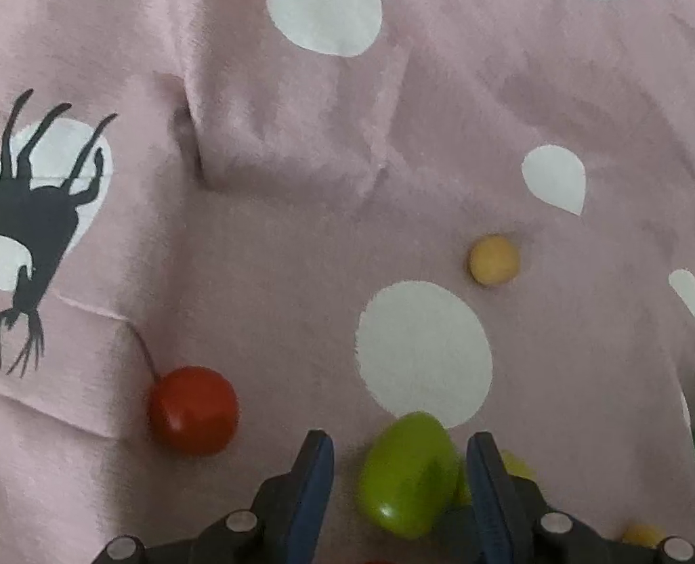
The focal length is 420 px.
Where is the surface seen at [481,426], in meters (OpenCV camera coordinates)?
(0.059, 0.063, 0.168)

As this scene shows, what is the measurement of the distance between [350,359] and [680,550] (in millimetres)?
133

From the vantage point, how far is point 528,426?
0.577ft

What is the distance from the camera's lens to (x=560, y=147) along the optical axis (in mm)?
260

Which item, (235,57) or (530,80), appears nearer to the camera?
(235,57)

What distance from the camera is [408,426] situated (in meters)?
0.134

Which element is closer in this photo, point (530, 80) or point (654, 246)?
point (530, 80)

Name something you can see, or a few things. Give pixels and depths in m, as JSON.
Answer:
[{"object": "small tan fruit", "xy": [494, 261], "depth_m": 0.199}, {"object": "bright green fruit", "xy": [406, 483], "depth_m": 0.118}, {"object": "red tomato", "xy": [194, 409], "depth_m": 0.113}, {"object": "pink blanket", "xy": [474, 120], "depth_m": 0.235}]

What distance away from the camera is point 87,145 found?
0.137m

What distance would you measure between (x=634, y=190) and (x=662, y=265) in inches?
3.75

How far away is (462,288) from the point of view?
8.03 inches

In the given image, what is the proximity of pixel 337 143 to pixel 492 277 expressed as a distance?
0.101 m

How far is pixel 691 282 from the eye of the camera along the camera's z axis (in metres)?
0.318

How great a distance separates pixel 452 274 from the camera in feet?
0.674

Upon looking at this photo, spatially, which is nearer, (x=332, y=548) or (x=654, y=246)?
(x=332, y=548)

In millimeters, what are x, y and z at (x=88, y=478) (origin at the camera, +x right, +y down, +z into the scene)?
(-72, 48, 87)

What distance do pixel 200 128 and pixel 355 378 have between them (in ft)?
0.385

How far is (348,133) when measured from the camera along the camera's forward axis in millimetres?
177
